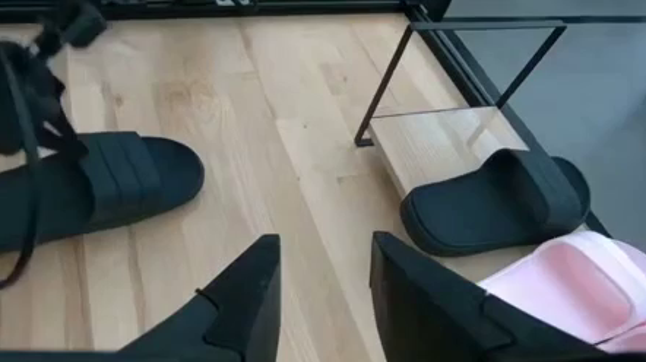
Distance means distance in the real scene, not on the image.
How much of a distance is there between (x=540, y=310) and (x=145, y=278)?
1.201 feet

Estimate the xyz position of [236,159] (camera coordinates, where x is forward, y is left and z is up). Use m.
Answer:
(0.543, 0.103, 0.025)

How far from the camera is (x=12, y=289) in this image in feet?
1.288

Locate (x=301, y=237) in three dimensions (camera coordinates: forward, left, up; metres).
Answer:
(0.505, 0.024, -0.060)

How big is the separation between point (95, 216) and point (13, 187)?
0.248ft

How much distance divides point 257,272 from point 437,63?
725mm

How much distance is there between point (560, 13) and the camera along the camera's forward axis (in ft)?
9.248

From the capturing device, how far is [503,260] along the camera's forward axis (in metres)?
0.495

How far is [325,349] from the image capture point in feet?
1.437

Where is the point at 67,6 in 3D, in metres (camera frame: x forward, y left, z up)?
(0.327, 0.188, 0.129)

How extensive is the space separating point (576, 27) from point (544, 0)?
247 millimetres

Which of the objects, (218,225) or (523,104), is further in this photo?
(523,104)

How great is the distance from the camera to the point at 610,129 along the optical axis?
2277 millimetres

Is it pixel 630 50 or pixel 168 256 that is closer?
pixel 168 256

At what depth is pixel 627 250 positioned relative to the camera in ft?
1.640

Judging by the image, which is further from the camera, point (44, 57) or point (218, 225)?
point (218, 225)

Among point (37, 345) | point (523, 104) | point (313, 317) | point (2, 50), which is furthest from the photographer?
point (523, 104)

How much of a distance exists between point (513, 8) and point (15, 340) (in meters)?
2.918

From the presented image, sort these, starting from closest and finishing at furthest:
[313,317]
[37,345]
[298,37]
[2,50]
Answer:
[2,50], [37,345], [313,317], [298,37]

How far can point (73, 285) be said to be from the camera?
410mm

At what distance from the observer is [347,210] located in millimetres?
540

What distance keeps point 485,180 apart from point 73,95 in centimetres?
48.1

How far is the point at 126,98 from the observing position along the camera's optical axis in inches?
21.77
